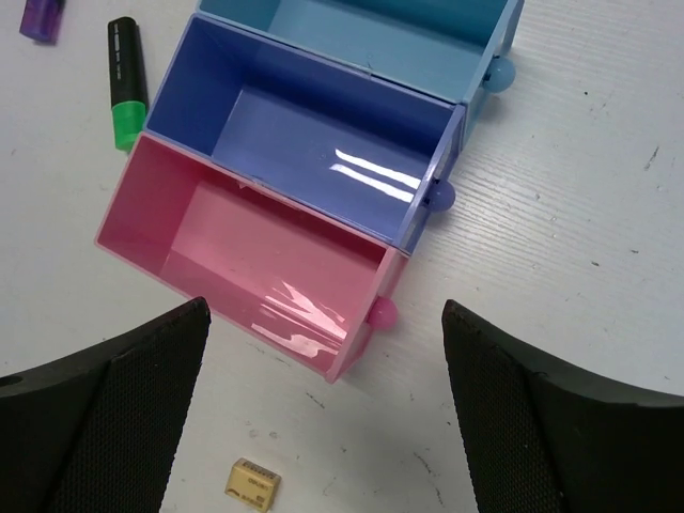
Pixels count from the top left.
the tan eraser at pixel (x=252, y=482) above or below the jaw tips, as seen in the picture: below
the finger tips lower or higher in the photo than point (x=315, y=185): lower
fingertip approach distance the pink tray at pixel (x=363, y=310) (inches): 1.2
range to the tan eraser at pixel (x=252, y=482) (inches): 11.1
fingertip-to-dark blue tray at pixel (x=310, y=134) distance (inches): 6.9
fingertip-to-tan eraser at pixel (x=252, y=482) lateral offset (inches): 2.1 to the left
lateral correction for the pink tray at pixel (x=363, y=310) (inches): 0.7 to the right
